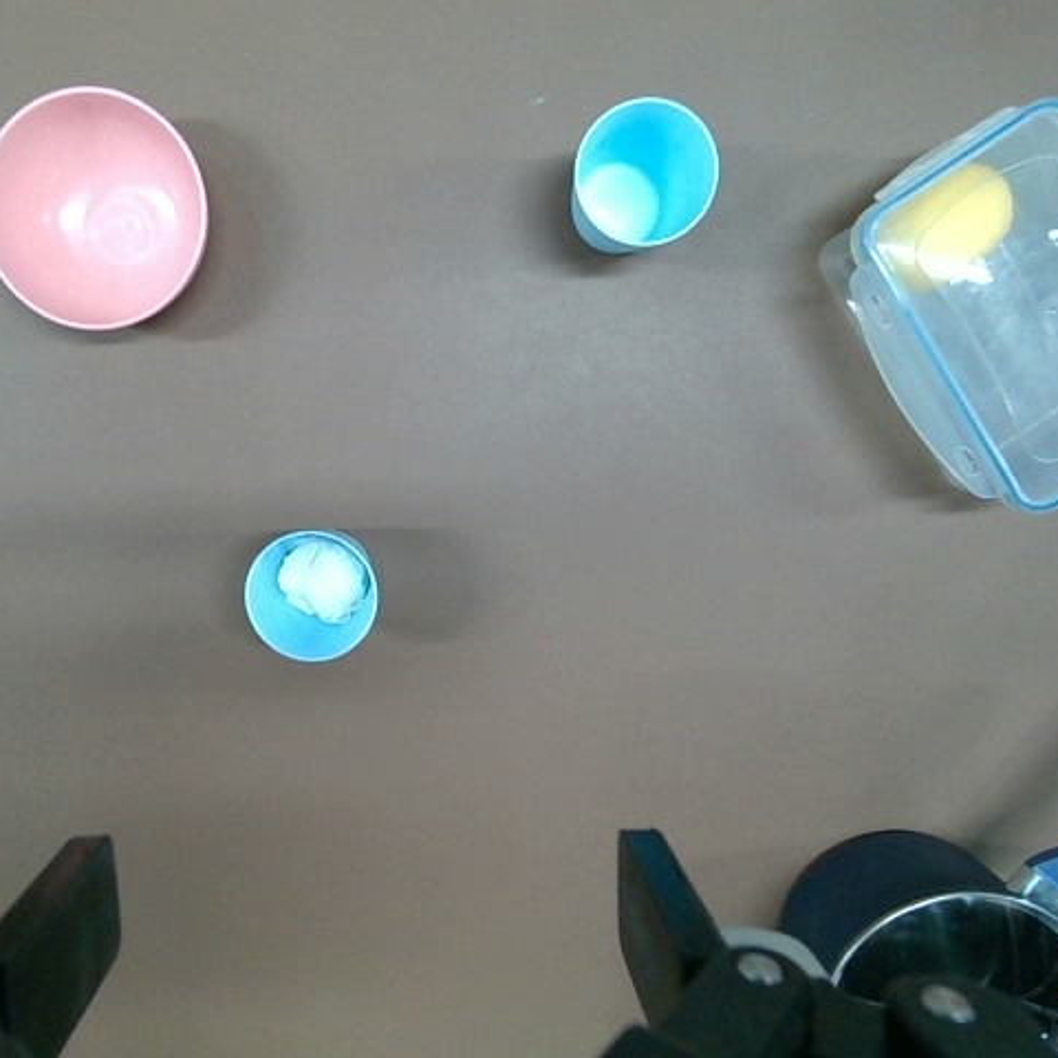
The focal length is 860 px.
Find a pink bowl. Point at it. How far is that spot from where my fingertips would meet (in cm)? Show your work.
Where the fingertips would meet: pixel (370, 843), depth ≈ 16.4 cm
Pink bowl: pixel (91, 199), depth ≈ 52.8 cm
Ahead = object depth − fingertip depth = 52.8 − 16.4 = 36.4 cm
Right of the fingertips ≈ -19.8 cm
Down from the fingertips ≈ -26.7 cm
Total distance = √(ahead² + right² + down²) = √(36.4² + (-19.8)² + (-26.7)²) = 49.3 cm
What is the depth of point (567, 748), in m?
0.584
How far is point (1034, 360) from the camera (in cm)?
49.9
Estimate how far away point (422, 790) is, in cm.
59.1
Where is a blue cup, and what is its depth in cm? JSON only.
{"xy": [649, 159], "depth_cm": 50.4}
